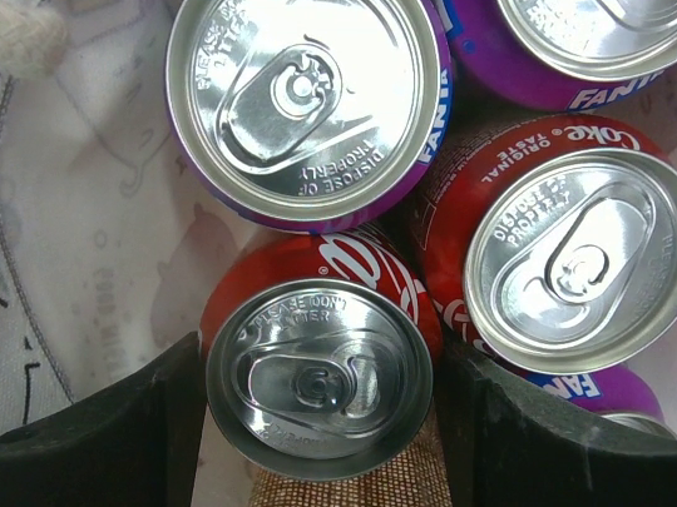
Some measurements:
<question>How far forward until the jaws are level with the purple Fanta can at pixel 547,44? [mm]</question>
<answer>14 millimetres</answer>
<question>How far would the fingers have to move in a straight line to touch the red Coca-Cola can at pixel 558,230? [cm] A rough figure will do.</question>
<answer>7 centimetres</answer>
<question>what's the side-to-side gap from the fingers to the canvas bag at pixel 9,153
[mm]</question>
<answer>60 millimetres to the left</answer>
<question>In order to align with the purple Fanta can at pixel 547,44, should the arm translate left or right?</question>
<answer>right</answer>
